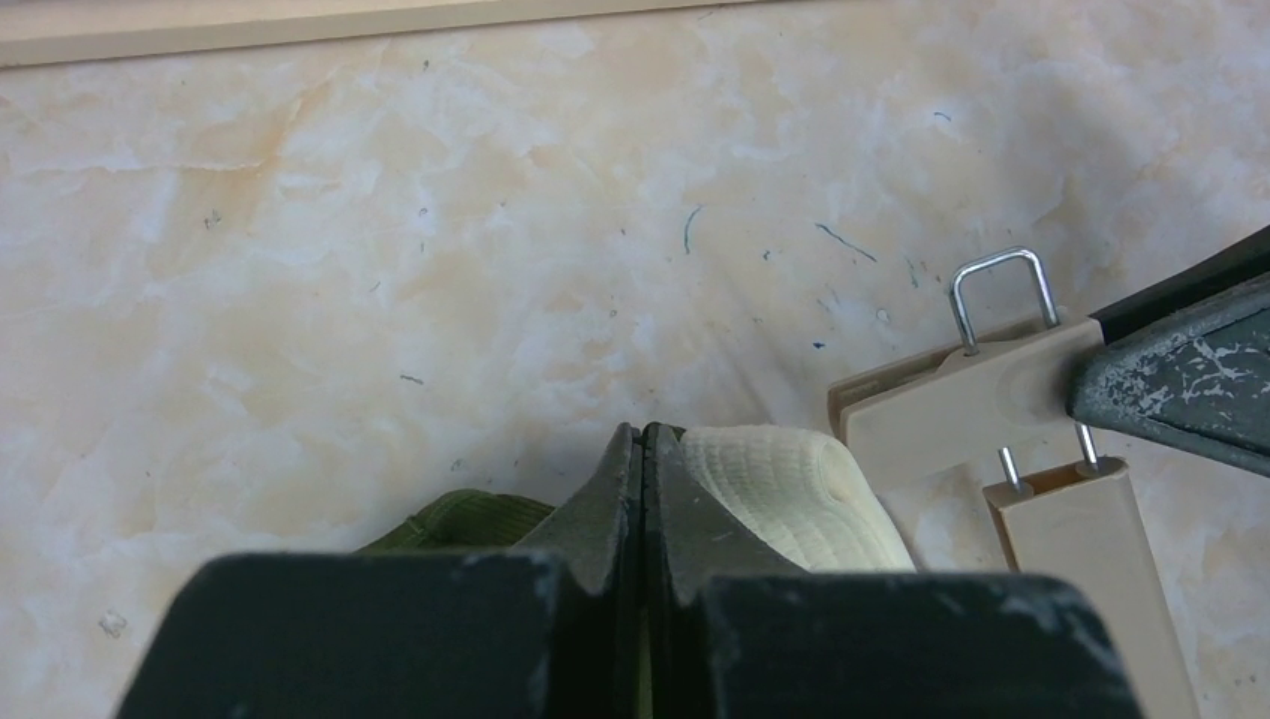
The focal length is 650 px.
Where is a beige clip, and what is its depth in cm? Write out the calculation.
Position in the image: (923, 412)
Endpoints: (844, 442), (1079, 361)
Span in the image = √((1079 − 844)² + (442 − 361)²) = 249 px
Actual span ≈ 5.0 cm
Depth = focal length × actual span / span in the image = 650 × 5.0 / 249 = 13.1 cm
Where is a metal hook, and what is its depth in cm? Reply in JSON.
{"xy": [972, 351], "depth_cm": 13.8}
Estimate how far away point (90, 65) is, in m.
0.211
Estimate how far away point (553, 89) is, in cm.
22.6
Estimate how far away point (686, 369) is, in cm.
21.2
